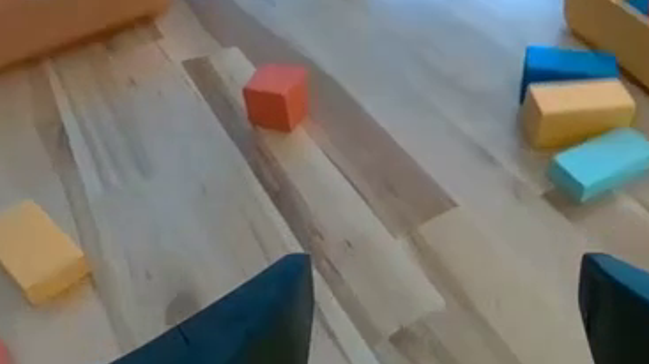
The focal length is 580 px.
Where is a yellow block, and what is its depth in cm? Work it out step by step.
Location: (572, 108)
Endpoints: (521, 117), (633, 110)
Apparent span = √((633 − 521)² + (117 − 110)²) = 112 px
Actual span ≈ 6.6 cm
Distance from the camera = focal length × actual span ÷ apparent span = 580 × 6.6 ÷ 112 = 34.2 cm
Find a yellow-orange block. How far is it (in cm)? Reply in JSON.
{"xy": [38, 253], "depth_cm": 27.6}
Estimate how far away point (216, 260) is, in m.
0.294
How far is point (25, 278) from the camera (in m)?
0.265
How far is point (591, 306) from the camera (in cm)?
10.1
